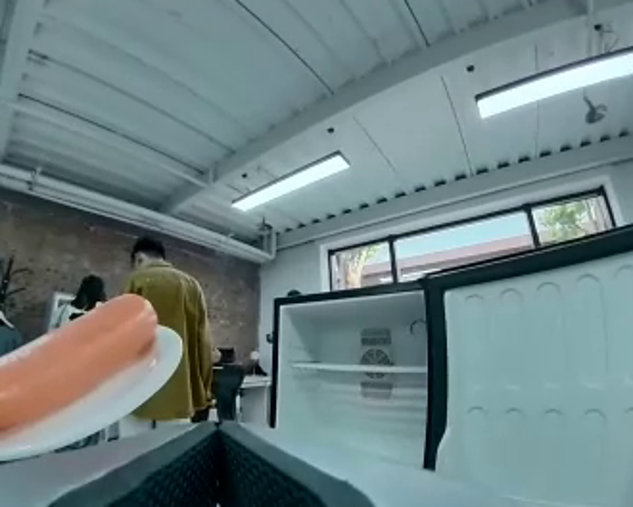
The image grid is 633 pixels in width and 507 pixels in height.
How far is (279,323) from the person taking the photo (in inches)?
30.46

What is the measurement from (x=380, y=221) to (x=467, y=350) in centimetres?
353.4

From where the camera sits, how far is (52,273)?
2016 mm

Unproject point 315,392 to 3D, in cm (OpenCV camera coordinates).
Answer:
(1.4, 42.1, 84.3)

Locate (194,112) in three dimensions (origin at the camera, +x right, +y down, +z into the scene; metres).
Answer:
(-0.904, -1.162, 2.069)

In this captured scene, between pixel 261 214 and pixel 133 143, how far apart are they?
2.00 metres

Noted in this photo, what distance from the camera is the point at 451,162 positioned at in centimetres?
306.6

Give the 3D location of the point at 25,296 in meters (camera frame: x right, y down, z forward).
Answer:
(-2.617, 0.360, 1.744)

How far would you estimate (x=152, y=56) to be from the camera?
1.51 m

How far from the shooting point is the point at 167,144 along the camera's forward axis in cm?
234.2

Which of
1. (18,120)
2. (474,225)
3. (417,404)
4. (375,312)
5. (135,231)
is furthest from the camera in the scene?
(474,225)

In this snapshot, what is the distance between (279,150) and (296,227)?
6.827 ft

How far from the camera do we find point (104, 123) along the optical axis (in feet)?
6.25

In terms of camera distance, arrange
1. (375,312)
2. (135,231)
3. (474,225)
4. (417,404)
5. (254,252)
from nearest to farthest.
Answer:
(417,404)
(375,312)
(135,231)
(474,225)
(254,252)

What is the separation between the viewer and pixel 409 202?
3.66 m

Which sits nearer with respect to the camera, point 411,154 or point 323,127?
point 323,127

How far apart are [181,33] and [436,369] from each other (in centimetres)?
204.9

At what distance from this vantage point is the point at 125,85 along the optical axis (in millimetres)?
1638

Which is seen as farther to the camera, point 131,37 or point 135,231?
point 135,231

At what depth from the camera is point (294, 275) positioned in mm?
4456

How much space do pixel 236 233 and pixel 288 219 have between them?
872mm

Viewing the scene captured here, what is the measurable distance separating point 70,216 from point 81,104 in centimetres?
127.5

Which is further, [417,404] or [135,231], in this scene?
[135,231]
